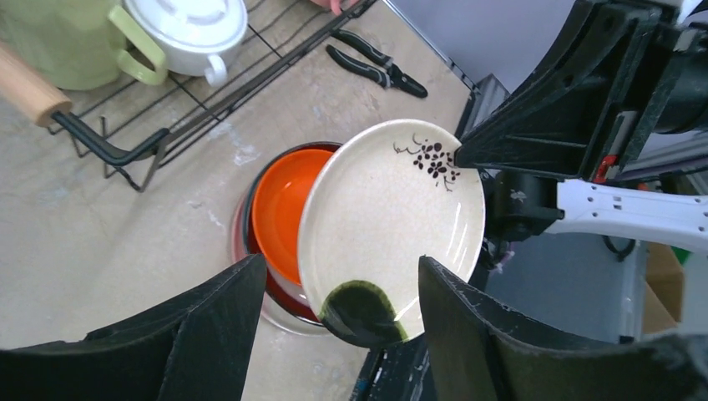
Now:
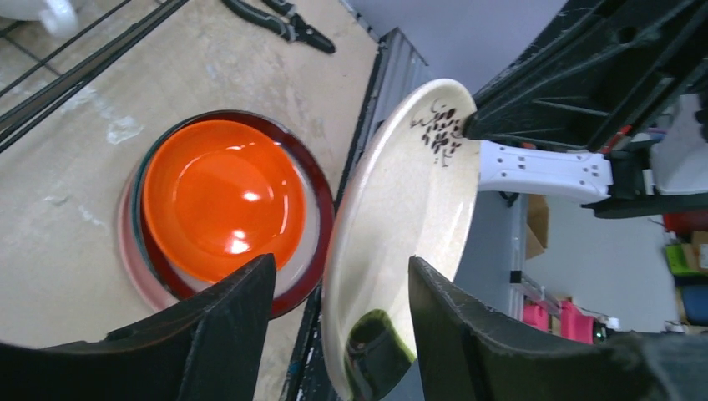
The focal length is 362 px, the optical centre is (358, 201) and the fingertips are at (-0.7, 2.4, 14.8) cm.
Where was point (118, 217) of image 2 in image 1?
[233, 221]
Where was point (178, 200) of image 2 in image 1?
[277, 211]
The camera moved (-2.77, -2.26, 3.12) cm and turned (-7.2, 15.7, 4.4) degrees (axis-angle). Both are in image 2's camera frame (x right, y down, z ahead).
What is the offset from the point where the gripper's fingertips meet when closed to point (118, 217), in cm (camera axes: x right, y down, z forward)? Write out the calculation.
Same point in image 1: (233, 221)
Lens distortion: small
Without the rotation = (233, 221) rotated by (7.2, -15.7, -4.4) degrees = (108, 190)
Disparity in y = 190 − 217 = -27 px
Pixels from centre = 190 − 201 = -11 px
Depth = (focal length × move down − pixels from centre × move ahead) ÷ disparity = (362 × (-2.26) − (-11) × 3.12) ÷ (-27) = (-818.12 − (-34.32)) ÷ (-27) = -783.8 ÷ (-27) = 29.0 cm
Right of the camera ≈ -19.5 cm
Down from the camera ≈ 1.3 cm
From the fingertips = (right, down, depth) − fingertips = (-19.5, 1.3, 29.0) − (-0.7, 2.4, 14.8) = (-18.8, -1.1, 14.2) cm
If I closed now, would that point be between the fingertips? no
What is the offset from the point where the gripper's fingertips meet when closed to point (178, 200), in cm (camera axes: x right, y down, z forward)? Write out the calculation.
Same point in image 1: (277, 211)
Lens distortion: small
Without the rotation = (277, 211) rotated by (7.2, -15.7, -4.4) degrees = (162, 175)
Disparity in y = 175 − 200 = -25 px
Pixels from centre = 175 − 201 = -26 px
Depth = (focal length × move down − pixels from centre × move ahead) ÷ disparity = (362 × (-2.26) − (-26) × 3.12) ÷ (-25) = (-818.12 − (-81.12)) ÷ (-25) = -737 ÷ (-25) = 29.5 cm
Right of the camera = (x − centre x) × depth ÷ focal length = (178 − 358) × 29.5 ÷ 362 = -14.7 cm
Down from the camera = (y − centre y) × depth ÷ focal length = (200 − 201) × 29.5 ÷ 362 = -0.1 cm
From the fingertips = (right, down, depth) − fingertips = (-14.7, -0.1, 29.5) − (-0.7, 2.4, 14.8) = (-14.0, -2.5, 14.7) cm
If I closed now, would that point be between the fingertips? no
